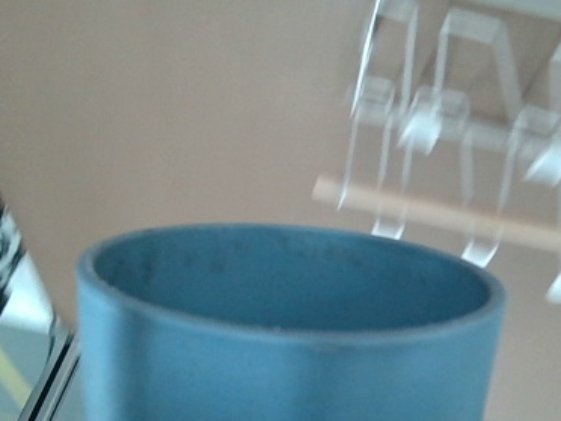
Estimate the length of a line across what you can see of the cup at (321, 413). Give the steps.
True span ≈ 8.2 cm
Endpoints: (86, 413), (481, 413)
Span in the image = 481 − 86 = 395 px
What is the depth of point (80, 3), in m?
0.487
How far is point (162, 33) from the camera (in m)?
0.498
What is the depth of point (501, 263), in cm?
66.5
